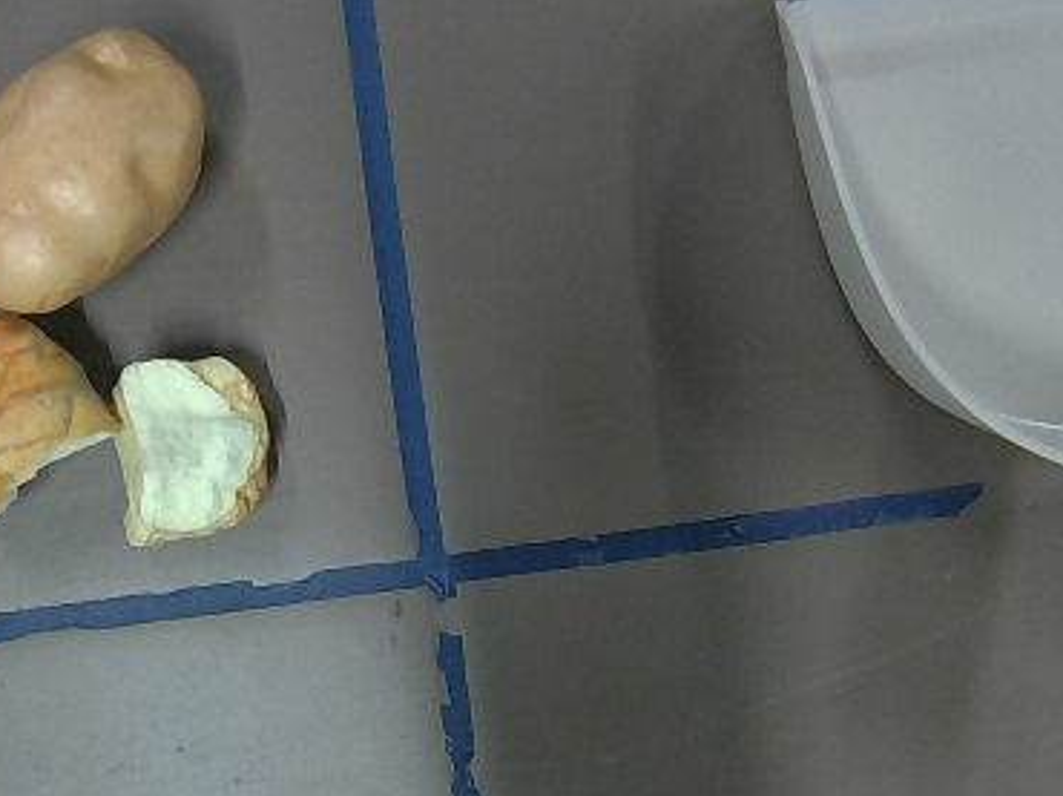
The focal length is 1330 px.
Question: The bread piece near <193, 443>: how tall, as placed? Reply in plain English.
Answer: As it sits, the bread piece near <193, 443> is 38 mm tall.

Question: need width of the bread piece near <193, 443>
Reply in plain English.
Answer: A grasp on the bread piece near <193, 443> requires a jaw opening of about 47 mm.

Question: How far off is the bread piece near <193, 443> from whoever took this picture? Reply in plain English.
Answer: From the lens, the bread piece near <193, 443> is about 415 mm away.

